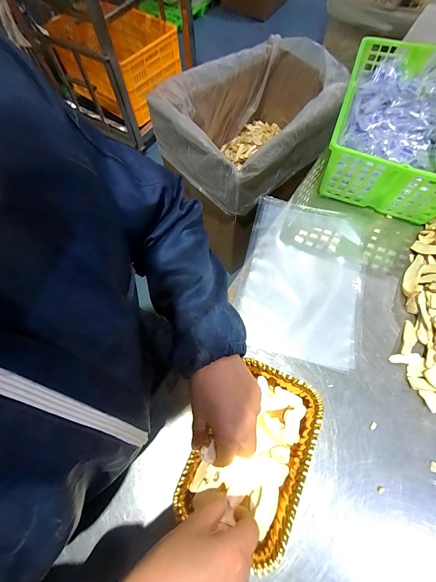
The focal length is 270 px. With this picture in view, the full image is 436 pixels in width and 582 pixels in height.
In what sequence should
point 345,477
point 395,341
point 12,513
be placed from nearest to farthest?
point 12,513 < point 345,477 < point 395,341

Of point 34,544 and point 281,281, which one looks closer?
point 34,544

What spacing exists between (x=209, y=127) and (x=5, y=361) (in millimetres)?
1085

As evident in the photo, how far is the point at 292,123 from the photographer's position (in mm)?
751

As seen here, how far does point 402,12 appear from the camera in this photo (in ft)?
4.417

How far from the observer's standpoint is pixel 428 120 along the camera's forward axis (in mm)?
492

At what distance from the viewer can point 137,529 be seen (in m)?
0.296

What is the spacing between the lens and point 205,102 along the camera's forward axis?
912mm

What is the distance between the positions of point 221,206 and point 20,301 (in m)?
0.770

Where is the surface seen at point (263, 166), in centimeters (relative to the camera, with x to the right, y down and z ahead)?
(12.5, -34.4, 73.8)

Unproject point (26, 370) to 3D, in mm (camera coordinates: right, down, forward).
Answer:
(-117, 49, 164)

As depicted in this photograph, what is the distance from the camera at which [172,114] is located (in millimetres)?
793

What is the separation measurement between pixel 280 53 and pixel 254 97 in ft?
0.516

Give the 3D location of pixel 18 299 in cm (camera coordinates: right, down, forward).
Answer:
(-12.3, 0.6, 16.5)

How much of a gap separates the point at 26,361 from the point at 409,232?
55.2 centimetres

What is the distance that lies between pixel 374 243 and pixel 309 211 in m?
0.119

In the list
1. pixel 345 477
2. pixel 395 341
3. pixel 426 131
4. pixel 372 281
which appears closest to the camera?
pixel 345 477

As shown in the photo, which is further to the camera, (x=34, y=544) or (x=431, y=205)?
(x=431, y=205)

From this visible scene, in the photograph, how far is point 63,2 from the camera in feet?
3.578

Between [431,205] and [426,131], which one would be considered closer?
[431,205]

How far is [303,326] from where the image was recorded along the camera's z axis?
38.8 centimetres

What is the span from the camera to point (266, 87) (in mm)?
1118

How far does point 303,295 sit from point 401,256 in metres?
0.185
